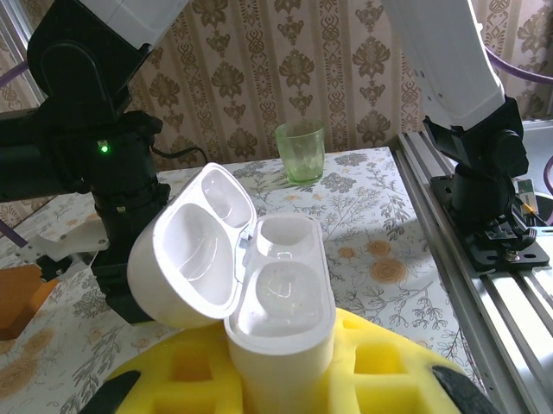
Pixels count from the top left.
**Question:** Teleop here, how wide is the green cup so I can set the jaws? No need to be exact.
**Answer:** approx. 72 millimetres

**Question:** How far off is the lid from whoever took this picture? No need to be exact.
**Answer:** approx. 61 millimetres

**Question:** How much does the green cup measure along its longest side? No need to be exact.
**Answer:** approx. 116 millimetres

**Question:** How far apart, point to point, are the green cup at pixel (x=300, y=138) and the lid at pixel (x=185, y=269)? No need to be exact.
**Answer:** approx. 475 millimetres

